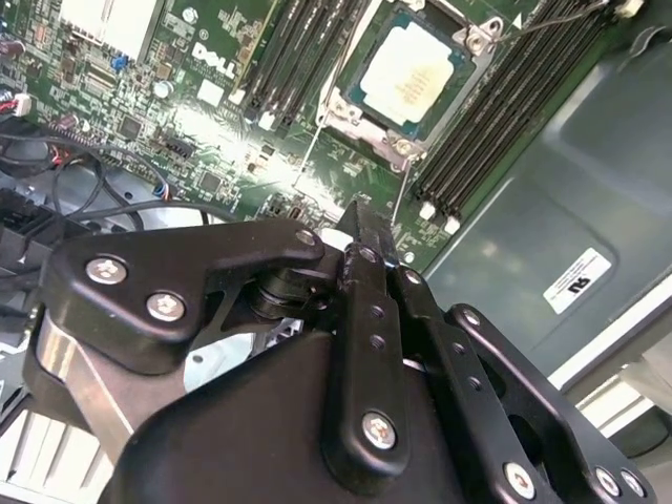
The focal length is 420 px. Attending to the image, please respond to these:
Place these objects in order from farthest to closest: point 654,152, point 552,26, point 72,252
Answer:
1. point 552,26
2. point 654,152
3. point 72,252

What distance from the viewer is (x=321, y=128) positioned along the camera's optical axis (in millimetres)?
263

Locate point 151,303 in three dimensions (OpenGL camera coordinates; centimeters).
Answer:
(-3.0, -0.9, -6.9)

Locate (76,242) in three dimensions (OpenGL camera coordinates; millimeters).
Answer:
(-45, 1, -72)

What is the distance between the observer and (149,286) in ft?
0.235

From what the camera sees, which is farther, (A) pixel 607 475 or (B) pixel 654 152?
(B) pixel 654 152

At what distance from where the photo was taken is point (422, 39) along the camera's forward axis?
0.756ft

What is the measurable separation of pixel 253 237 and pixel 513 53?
214 mm

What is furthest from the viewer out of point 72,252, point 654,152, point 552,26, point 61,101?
point 61,101

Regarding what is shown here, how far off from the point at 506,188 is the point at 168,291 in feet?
0.812

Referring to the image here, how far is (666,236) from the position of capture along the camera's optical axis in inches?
6.11

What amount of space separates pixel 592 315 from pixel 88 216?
0.289 meters

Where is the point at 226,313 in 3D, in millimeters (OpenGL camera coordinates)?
(-26, -16, -101)

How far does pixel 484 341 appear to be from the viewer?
110 millimetres

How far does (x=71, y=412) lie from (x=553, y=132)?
275mm

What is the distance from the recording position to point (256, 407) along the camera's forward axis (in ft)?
0.211

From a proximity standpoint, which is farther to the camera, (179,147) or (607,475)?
(179,147)

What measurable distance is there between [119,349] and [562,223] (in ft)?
0.687

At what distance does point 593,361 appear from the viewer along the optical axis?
0.503 ft

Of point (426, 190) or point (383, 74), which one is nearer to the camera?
point (383, 74)

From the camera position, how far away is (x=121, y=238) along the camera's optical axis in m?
0.078

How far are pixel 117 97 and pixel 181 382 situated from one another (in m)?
0.244

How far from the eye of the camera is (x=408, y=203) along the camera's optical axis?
285 mm
